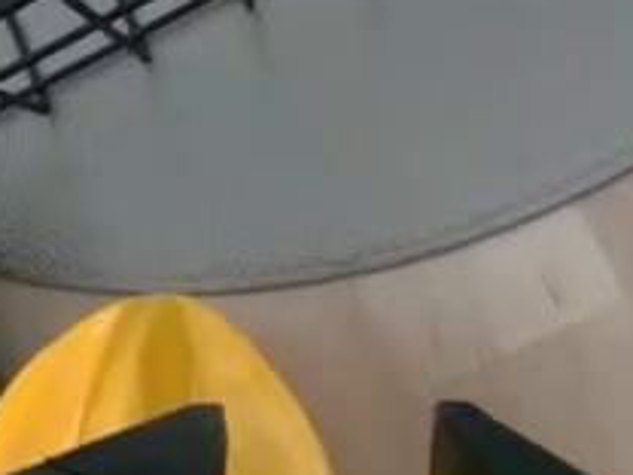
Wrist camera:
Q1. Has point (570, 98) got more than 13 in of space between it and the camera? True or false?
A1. false

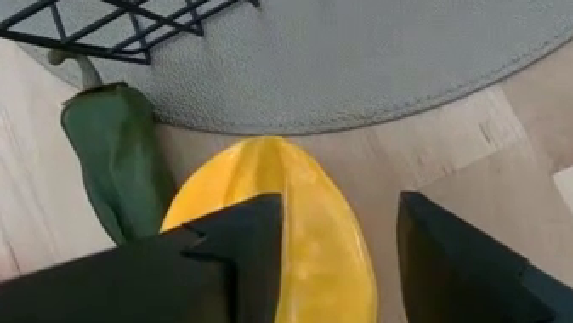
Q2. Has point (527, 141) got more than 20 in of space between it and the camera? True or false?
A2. false

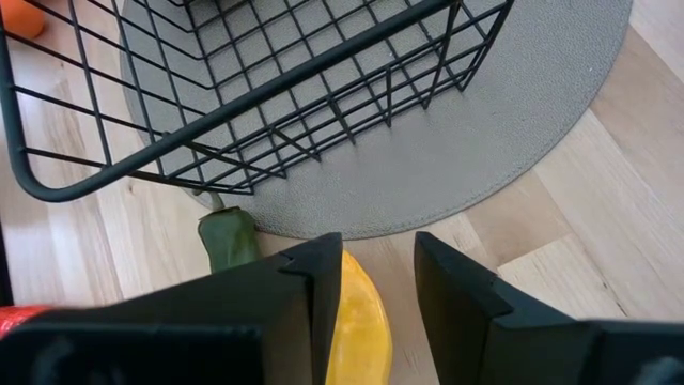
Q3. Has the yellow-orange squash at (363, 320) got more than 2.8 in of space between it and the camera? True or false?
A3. true

